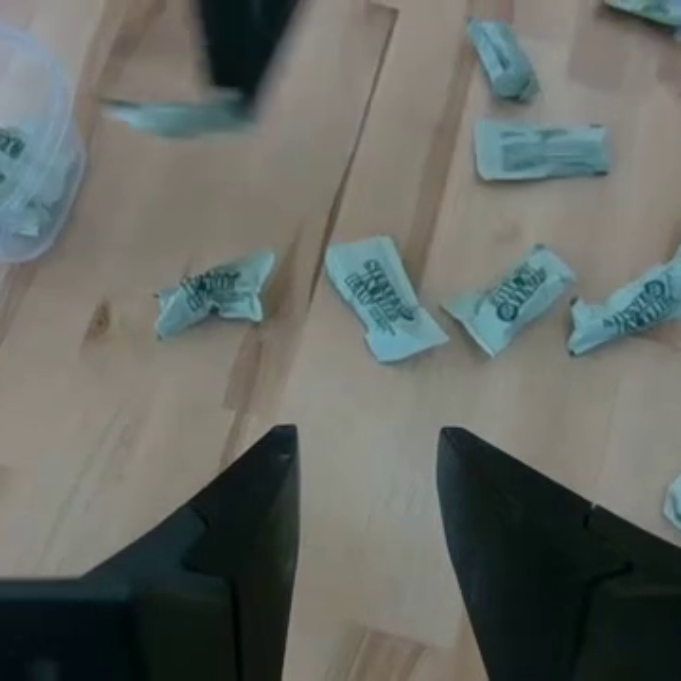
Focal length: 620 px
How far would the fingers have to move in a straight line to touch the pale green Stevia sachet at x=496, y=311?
Something like 0.158 metres.
